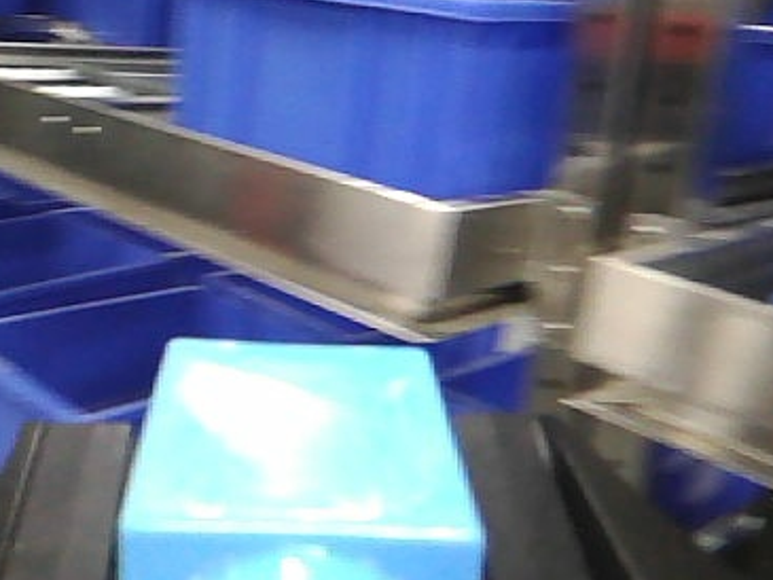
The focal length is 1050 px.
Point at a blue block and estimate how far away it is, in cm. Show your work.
Position in the image: (299, 468)
Edges: (117, 546), (486, 546)
Size in pixels = 486 − 117 = 369 px
True size ≈ 3.2 cm
Distance from the camera = focal length × true size ÷ size in pixels = 1050 × 3.2 ÷ 369 = 9.1 cm
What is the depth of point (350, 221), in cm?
81.6
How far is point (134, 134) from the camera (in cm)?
96.7
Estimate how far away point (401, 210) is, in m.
0.786
